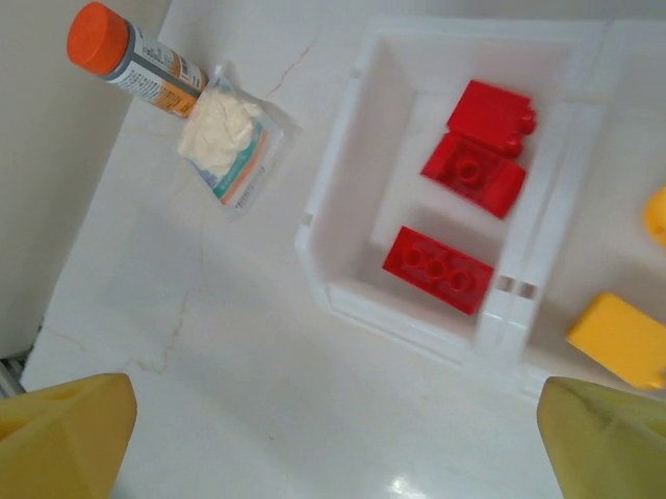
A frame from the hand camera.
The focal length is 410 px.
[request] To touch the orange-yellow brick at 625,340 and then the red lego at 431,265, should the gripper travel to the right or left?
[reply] left
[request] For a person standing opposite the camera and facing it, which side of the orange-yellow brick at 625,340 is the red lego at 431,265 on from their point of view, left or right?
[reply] right
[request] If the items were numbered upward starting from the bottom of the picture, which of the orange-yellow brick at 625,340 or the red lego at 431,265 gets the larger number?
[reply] the red lego
